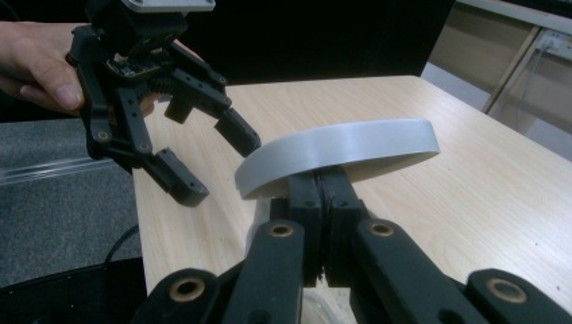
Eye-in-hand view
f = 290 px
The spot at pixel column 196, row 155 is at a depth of 33.0 centimetres.
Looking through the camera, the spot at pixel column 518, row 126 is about 152.1 centimetres away.
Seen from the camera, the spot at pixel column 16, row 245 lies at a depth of 84.0 centimetres.
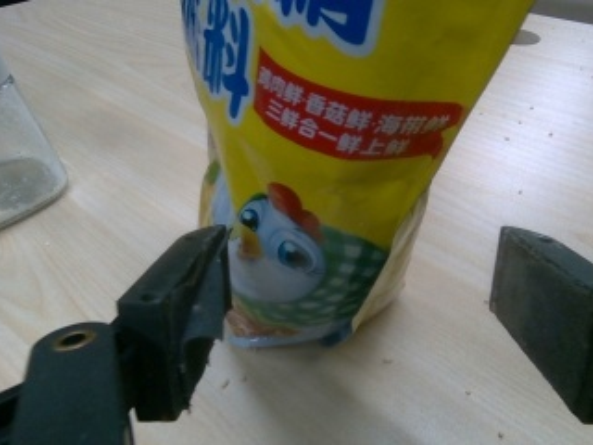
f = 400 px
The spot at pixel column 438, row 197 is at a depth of 21.6 centimetres.
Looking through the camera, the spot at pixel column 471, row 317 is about 16.1 centimetres away.
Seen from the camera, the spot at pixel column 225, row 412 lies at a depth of 14.5 centimetres.
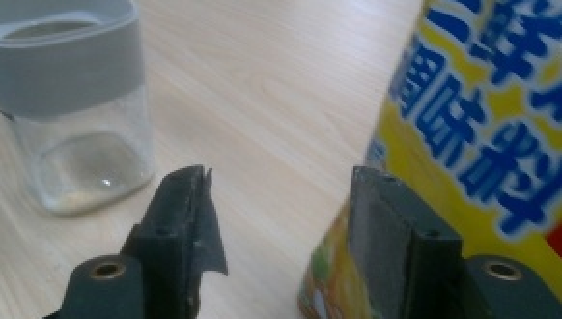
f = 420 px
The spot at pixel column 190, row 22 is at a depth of 44.7 centimetres.
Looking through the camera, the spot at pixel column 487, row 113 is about 11.0 centimetres away.
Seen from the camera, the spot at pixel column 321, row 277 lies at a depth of 17.2 centimetres.
